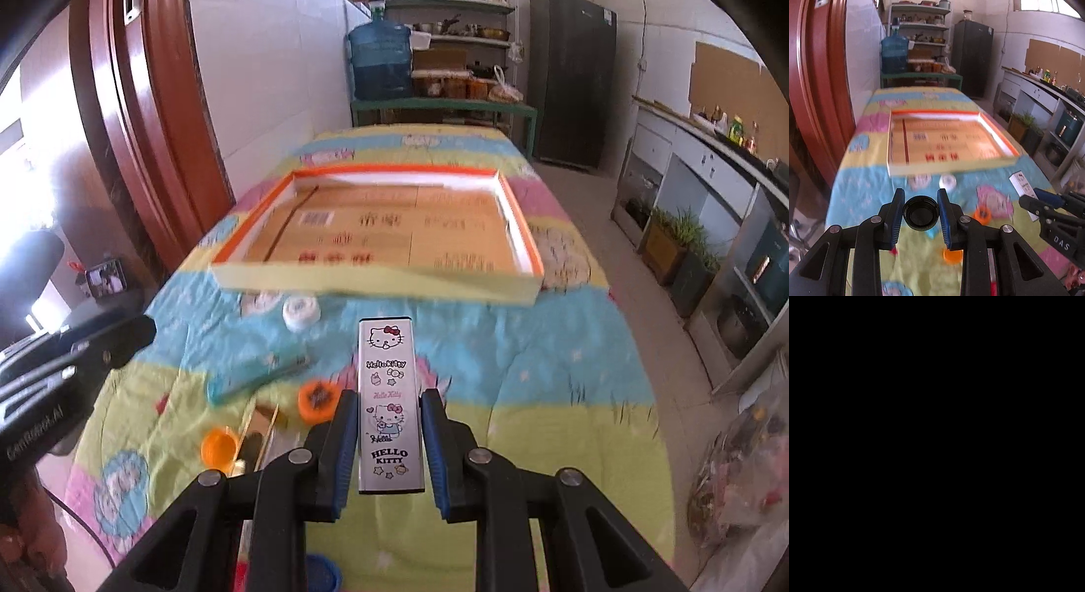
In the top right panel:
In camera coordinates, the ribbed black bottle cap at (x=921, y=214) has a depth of 0.10 meters.
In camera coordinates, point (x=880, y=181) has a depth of 0.23 meters.
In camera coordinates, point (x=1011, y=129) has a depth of 1.50 meters.
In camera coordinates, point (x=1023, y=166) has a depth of 0.32 meters.
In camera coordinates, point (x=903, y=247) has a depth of 0.15 meters.
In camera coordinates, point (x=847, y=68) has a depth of 0.28 meters.
